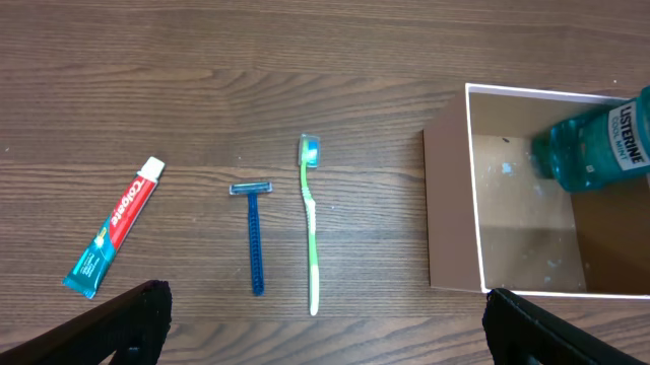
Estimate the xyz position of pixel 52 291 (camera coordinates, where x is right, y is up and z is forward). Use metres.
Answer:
(-0.261, -0.103, 0.312)

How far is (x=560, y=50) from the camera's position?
456 mm

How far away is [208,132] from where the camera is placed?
37.0 centimetres

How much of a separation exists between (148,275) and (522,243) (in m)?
0.403

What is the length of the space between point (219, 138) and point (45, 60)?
0.724ft

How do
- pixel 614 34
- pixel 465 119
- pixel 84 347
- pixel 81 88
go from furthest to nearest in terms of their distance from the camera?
pixel 614 34, pixel 81 88, pixel 465 119, pixel 84 347

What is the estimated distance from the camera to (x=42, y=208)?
33.0cm

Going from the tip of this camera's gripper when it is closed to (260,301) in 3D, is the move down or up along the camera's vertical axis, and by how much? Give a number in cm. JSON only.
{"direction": "down", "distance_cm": 8.5}

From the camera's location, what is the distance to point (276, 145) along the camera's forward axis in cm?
37.4

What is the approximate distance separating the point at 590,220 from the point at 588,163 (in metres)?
0.079

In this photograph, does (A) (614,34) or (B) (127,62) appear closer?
(B) (127,62)

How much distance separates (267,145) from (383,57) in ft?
0.622

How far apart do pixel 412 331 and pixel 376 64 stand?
0.314 m

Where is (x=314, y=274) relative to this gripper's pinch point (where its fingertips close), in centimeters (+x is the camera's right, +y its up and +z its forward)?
(-1.1, -6.0, 24.5)

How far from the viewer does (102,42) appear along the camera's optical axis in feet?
1.266

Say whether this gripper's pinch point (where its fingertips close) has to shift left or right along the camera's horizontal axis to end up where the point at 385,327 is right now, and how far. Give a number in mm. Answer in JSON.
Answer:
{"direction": "right", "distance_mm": 61}

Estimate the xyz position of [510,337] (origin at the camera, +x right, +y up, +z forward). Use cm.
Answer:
(4.6, -3.9, 8.2)

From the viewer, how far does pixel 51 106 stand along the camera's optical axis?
14.12 inches

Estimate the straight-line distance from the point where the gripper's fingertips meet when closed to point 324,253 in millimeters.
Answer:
256

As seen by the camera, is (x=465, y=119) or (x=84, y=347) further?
(x=465, y=119)

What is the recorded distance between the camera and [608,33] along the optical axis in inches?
18.62

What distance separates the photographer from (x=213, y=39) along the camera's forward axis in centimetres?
40.3

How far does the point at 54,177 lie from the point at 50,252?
0.077 meters

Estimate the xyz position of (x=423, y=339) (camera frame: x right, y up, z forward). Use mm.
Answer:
(99, -159, 336)

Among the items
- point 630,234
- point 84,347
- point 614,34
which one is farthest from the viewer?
point 614,34

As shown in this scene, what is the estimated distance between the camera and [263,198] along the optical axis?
1.171ft

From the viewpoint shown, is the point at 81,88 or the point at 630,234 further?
the point at 81,88
